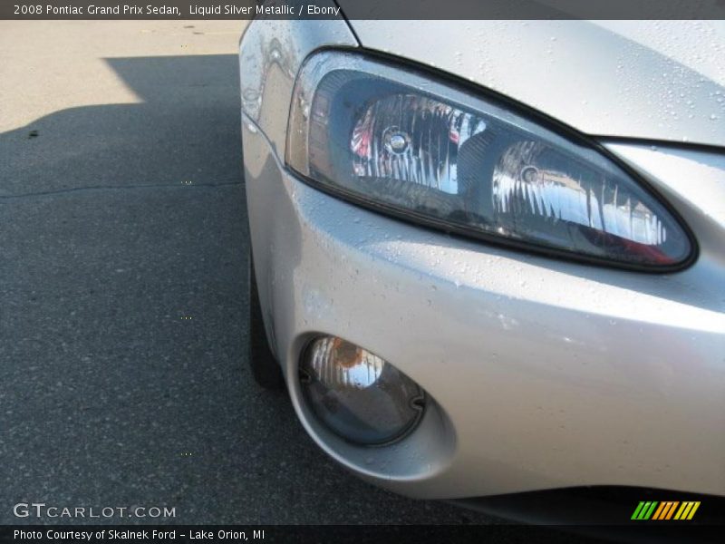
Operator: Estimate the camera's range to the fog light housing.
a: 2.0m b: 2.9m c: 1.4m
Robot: c
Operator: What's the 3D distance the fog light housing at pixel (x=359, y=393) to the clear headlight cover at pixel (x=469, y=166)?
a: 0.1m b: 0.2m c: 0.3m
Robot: c
